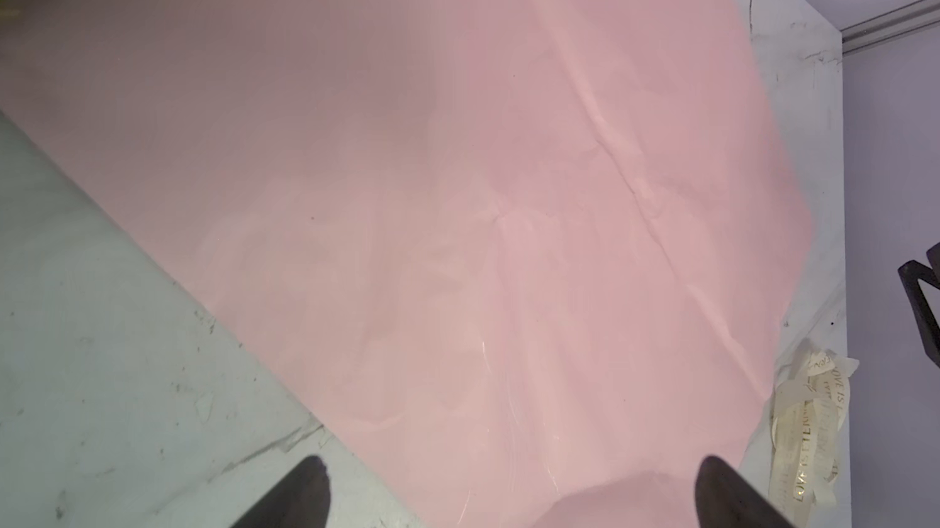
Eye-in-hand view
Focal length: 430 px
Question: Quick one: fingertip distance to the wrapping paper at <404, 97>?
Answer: about 207mm

